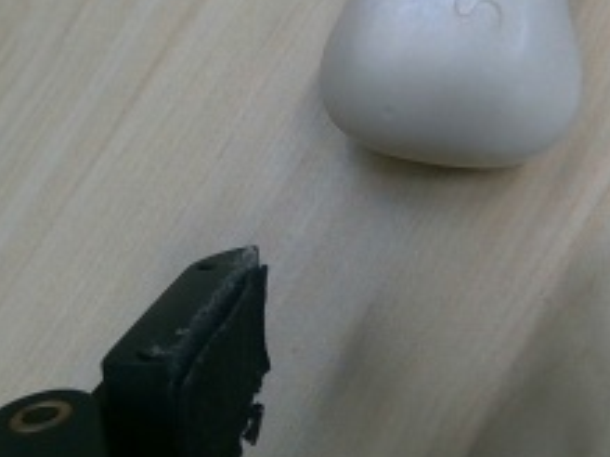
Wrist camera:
What is the distance between the camera and the white soap bar at x=452, y=34?
Answer:
10.7 centimetres
Which lies at a shorter distance from the camera: point x=605, y=402 or point x=349, y=229?
Answer:
point x=605, y=402
distance from camera to point x=608, y=419?
Answer:
11.1 centimetres
which of point x=232, y=48 and point x=600, y=84 does the camera see from farther away
Answer:
point x=232, y=48
